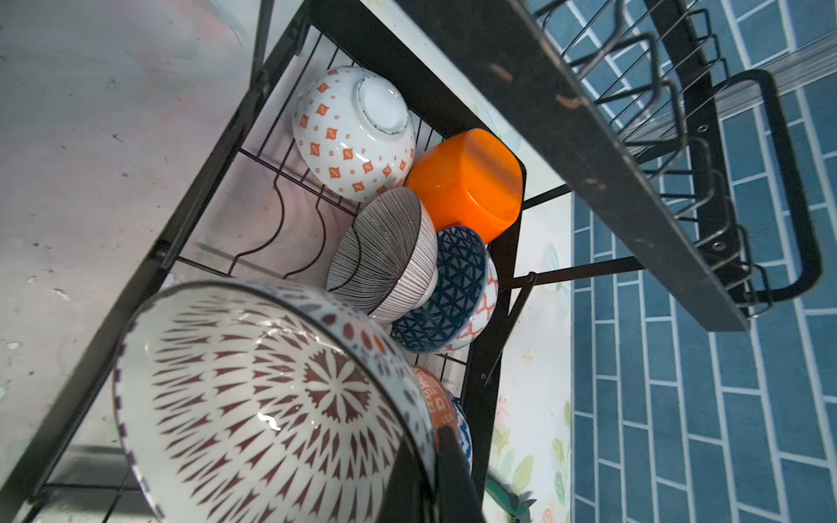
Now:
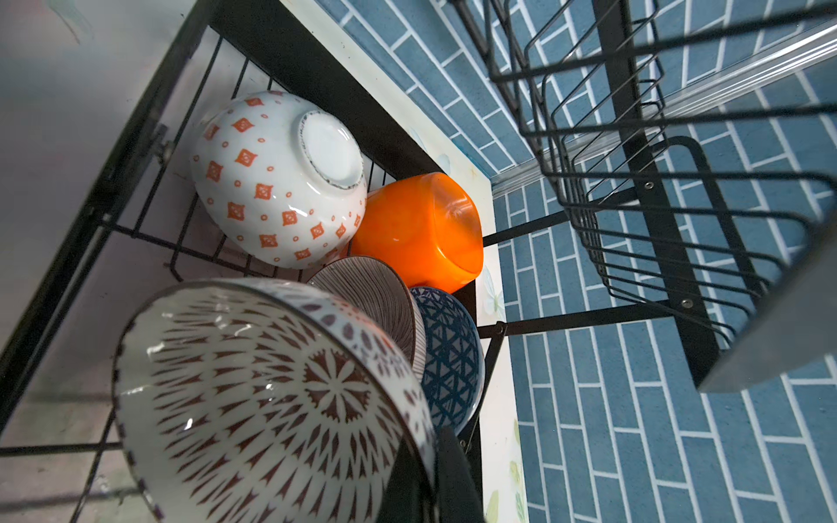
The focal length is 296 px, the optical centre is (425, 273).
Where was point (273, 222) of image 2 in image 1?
[337, 157]
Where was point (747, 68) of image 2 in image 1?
out of view
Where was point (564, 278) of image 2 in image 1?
hidden
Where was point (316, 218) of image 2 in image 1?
[367, 156]
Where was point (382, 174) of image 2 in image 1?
[441, 140]
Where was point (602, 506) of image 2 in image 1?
[662, 516]
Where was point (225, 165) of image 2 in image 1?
[310, 116]
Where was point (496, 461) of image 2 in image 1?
[536, 430]
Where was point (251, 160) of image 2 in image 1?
[325, 111]
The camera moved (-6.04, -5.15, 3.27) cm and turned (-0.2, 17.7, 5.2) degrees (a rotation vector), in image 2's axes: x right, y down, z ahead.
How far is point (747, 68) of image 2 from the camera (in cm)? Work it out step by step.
In image 1: out of view, so can't triangulate
Depth by eye: about 43.6 cm
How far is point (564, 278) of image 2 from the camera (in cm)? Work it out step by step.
In image 1: hidden, so can't triangulate
Depth by eye: about 56.6 cm
